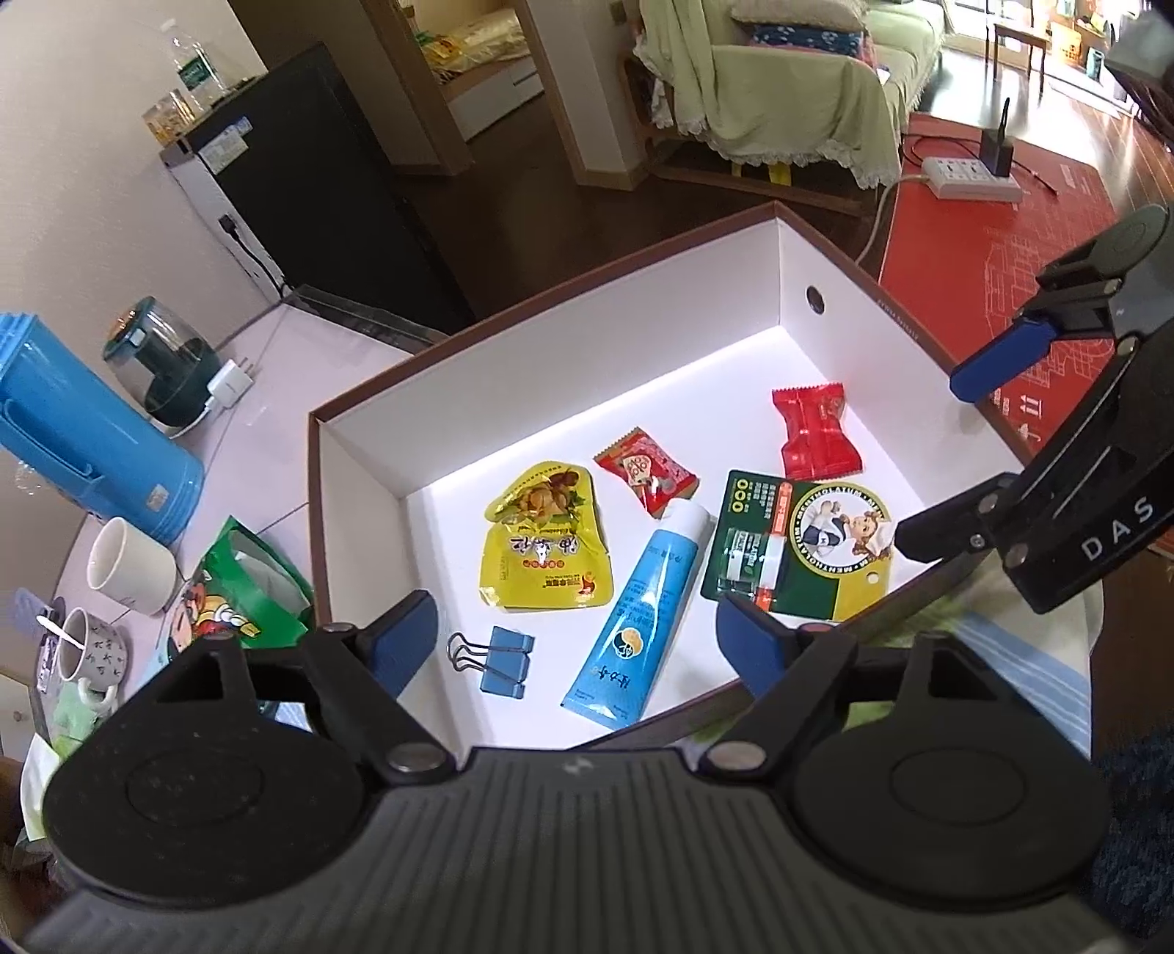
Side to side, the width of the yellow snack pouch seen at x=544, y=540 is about 7.7 cm.
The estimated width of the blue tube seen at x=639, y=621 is 3.9 cm.
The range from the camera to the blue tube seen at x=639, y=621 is 30.3 cm.
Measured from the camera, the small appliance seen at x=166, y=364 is 54.9 cm away.
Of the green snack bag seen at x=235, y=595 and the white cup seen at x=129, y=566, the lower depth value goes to the green snack bag.
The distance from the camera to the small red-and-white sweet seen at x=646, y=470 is 35.4 cm.
